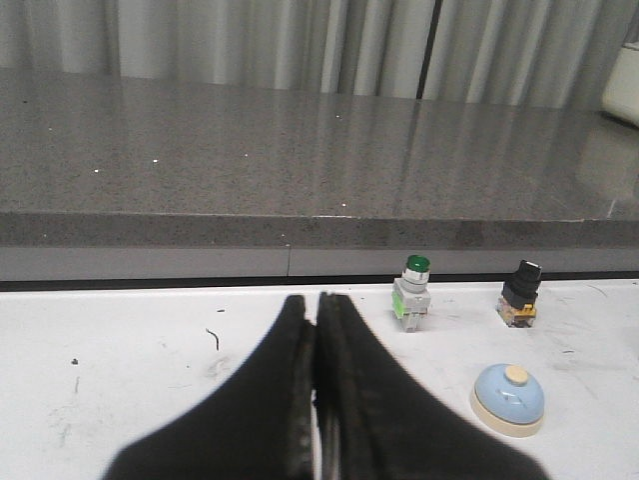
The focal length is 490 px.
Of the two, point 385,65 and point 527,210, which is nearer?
point 527,210

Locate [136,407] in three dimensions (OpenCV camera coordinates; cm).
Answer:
(-15.3, 15.7, 41.0)

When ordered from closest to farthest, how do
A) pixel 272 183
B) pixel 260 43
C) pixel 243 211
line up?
pixel 243 211 → pixel 272 183 → pixel 260 43

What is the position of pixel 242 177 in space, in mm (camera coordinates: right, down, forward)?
(-100, -52, 627)

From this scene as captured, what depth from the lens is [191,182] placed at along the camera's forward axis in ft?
1.961

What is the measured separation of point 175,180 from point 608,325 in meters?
0.546

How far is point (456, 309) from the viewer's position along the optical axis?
0.582m

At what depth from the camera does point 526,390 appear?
0.425m

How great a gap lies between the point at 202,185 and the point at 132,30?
0.585 m

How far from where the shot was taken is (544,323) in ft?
1.889

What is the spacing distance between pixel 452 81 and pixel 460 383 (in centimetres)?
89.9

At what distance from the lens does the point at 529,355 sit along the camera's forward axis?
52.1 cm

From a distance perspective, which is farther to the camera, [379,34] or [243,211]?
[379,34]

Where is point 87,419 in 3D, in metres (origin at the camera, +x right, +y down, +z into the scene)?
(-0.186, 0.160, 0.393)

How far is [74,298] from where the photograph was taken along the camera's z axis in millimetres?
526

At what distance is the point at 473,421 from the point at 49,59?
1049 millimetres

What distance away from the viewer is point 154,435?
0.062 metres

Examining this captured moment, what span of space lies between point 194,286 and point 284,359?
50.3 centimetres

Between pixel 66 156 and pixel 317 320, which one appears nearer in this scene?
pixel 317 320

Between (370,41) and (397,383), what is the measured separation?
1.112 metres

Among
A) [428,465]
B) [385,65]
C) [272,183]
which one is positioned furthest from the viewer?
[385,65]

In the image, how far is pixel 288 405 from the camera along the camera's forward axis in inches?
2.80

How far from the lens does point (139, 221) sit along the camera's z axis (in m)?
0.516
